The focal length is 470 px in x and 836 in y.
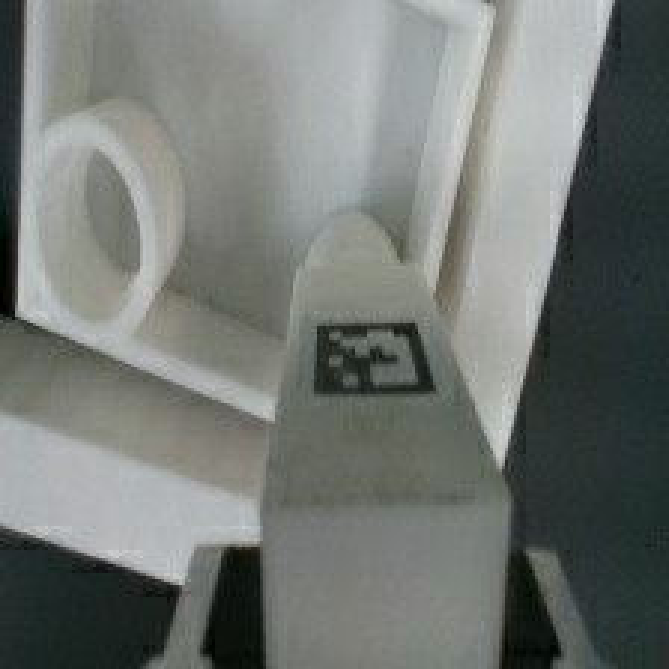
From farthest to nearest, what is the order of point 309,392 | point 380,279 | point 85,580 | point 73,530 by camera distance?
1. point 85,580
2. point 73,530
3. point 380,279
4. point 309,392

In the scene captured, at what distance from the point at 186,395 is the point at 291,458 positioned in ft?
0.283

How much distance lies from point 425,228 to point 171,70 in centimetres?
7.4

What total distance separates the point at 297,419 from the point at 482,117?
0.067 m

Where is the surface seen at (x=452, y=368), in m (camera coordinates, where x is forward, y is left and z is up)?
(0.079, -0.019, -0.004)

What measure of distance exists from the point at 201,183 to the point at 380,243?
2.09 inches

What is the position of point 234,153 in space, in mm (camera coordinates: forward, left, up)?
(136, 30, 28)

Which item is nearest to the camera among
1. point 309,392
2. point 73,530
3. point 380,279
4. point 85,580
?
point 309,392

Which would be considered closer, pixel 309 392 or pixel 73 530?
pixel 309 392

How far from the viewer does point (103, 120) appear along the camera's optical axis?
0.113 meters

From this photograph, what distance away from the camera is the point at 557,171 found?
4.44 inches

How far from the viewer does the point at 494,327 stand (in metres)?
0.121

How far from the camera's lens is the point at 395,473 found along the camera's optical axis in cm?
6.2

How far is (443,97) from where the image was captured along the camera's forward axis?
0.124 meters

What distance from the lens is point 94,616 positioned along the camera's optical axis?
17.0 centimetres

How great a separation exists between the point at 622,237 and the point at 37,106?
16.3 cm

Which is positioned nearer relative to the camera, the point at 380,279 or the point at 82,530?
the point at 380,279

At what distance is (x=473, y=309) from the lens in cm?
12.0

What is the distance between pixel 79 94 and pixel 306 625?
0.107 meters

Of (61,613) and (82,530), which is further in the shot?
(61,613)

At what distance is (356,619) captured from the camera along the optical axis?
2.42 inches

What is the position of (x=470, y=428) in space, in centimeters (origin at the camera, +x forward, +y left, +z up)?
(6.8, -1.9, -0.8)

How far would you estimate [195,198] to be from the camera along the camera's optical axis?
138 millimetres
